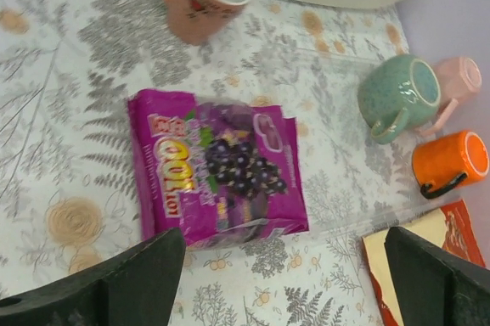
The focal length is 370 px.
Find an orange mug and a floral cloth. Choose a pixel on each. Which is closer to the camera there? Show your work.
Orange mug: pixel (451, 164), depth ≈ 54.6 cm
Floral cloth: pixel (43, 49), depth ≈ 31.1 cm
Comparison: 31.1 < 54.6
Closer: floral cloth
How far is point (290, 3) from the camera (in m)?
0.510
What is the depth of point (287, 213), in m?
0.332
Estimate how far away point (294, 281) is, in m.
0.411
